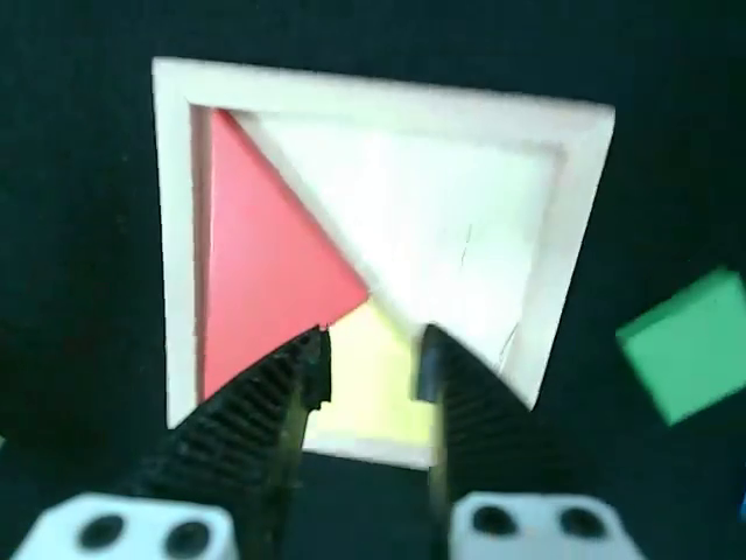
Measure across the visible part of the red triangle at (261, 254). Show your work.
True size ~ 4.4 cm
Endpoints: (203, 254), (340, 255)
Size in pixels = sqrt((340 - 203)**2 + (255 - 254)**2) = 137 px
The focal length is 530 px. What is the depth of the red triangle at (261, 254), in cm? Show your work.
Distance = focal length * true size / size in pixels = 530 * 4.4 / 137 = 17.0 cm
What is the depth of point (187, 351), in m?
0.178
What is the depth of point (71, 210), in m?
0.166
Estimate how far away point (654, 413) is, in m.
0.184
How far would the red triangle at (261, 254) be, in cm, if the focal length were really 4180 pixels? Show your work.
Distance = focal length * true size / size in pixels = 4180 * 4.4 / 137 = 134.2 cm
